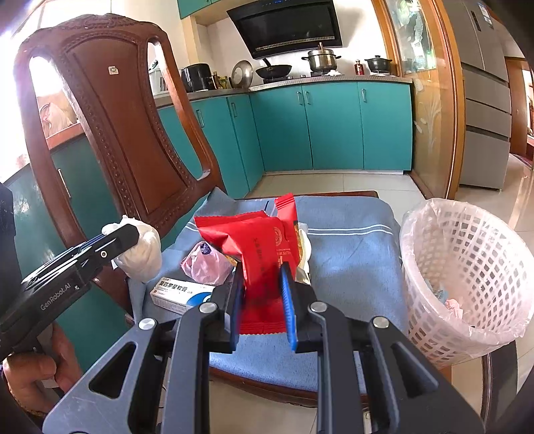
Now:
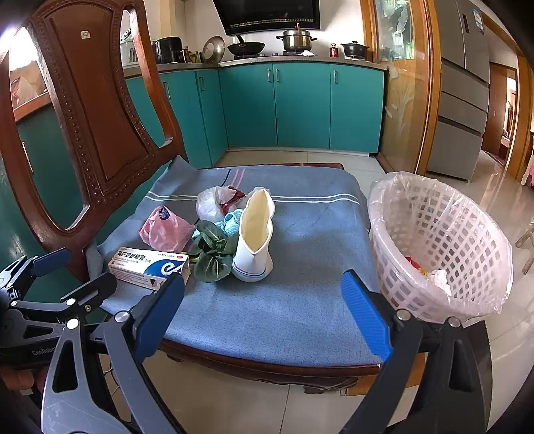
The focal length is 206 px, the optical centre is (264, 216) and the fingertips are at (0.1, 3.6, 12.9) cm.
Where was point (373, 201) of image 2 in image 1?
[405, 234]
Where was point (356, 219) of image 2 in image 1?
[389, 252]
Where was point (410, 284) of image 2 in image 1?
[435, 317]
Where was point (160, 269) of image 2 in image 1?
[201, 300]
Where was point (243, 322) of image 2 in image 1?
[278, 353]
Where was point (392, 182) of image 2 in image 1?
[424, 211]
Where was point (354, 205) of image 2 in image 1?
[388, 236]
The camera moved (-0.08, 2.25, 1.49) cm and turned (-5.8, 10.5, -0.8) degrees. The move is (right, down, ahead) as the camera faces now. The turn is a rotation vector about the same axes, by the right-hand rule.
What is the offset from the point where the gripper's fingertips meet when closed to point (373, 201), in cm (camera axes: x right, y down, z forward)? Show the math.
Match in image 1: (405, 234)
Lens distortion: too large to triangulate
Estimated depth: about 24.6 cm
Right of the camera: about 14.6 cm
Down from the camera: about -2.1 cm
From the fingertips = (right, down, depth) - fingertips = (14.6, -2.1, 24.6) - (0.1, 3.6, 12.9) = (14.5, -5.7, 11.7) cm
Between the fingers? no
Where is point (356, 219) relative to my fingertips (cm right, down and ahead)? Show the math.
Match in image 1: (389, 252)
Lens distortion: too large to triangulate
Estimated depth: about 28.8 cm
Right of the camera: about 13.9 cm
Down from the camera: about 0.4 cm
From the fingertips = (right, down, depth) - fingertips = (13.9, 0.4, 28.8) - (0.1, 3.6, 12.9) = (13.8, -3.2, 15.9) cm
Between the fingers? no
